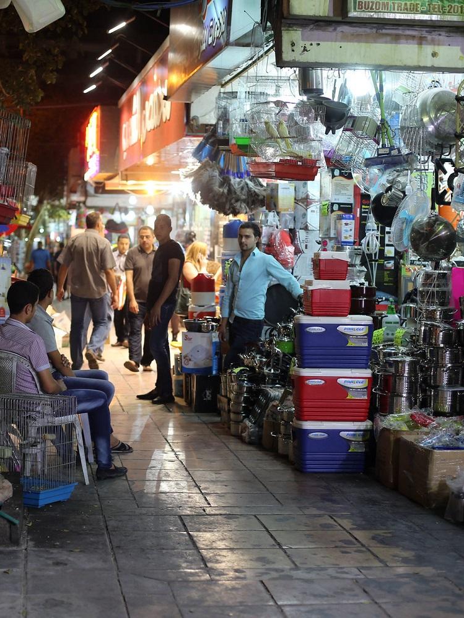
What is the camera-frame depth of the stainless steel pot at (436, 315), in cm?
808.6
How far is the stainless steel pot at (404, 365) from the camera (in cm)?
735.5
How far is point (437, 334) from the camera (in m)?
7.621
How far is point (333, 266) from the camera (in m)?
7.297
